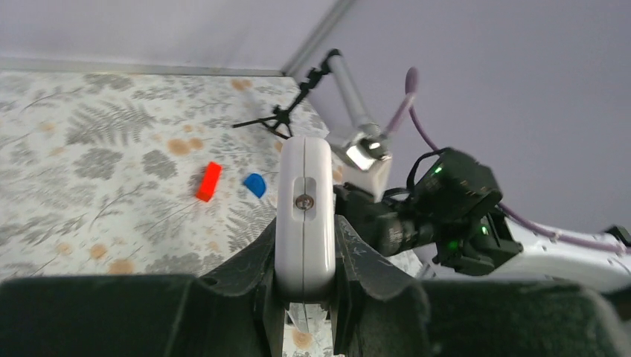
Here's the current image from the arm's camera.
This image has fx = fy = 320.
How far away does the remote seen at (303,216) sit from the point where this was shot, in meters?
approximately 0.10 meters
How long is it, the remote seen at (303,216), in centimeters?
approximately 5 centimeters
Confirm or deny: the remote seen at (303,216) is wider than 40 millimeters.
nope
